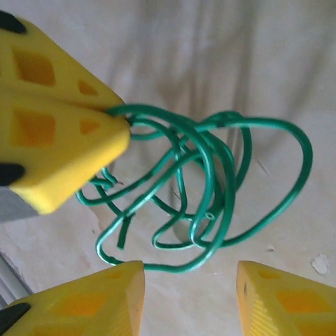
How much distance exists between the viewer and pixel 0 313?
63mm

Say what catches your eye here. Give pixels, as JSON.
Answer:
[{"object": "green cable", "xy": [210, 175]}]

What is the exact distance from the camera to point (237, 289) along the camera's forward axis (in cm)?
9.1

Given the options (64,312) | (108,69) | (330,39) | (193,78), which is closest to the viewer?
(64,312)

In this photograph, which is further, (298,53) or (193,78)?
(193,78)

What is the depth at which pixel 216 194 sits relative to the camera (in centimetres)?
11.6

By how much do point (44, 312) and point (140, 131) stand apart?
9.4 cm

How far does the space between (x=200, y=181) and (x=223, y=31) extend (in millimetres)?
66

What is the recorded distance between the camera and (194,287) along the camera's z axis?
13.2cm

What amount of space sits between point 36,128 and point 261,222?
0.291 ft

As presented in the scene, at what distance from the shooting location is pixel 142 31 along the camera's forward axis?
13.7 centimetres

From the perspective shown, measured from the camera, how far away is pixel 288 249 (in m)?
0.11

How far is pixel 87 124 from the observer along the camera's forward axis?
8.1cm

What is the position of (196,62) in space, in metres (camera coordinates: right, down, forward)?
(0.013, -0.048, 0.124)

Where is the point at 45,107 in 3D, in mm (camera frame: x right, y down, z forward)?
(-32, -16, 75)

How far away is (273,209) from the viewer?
11.0cm

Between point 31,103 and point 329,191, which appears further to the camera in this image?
point 329,191

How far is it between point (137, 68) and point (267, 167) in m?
0.08
